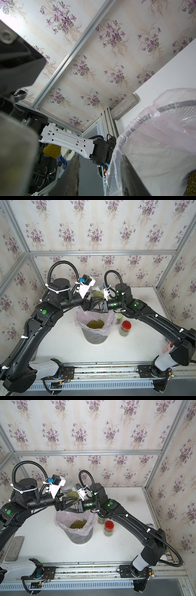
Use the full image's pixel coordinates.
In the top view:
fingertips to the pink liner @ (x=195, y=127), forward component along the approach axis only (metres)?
Depth-wise, along the approach, the pink liner @ (x=195, y=127) lies in front of the fingers by 0.072 metres.
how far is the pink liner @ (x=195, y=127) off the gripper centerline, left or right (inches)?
The lateral offset of the pink liner @ (x=195, y=127) from the gripper fingertips is 5.9 inches to the right.
